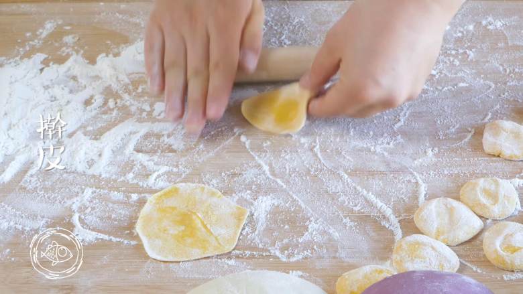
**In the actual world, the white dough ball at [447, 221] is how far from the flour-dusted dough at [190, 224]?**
Approximately 0.187 metres

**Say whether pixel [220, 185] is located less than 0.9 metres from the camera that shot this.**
Yes

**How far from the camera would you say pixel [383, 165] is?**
Approximately 0.628 metres

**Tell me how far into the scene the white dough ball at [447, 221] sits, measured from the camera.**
Approximately 0.585 metres

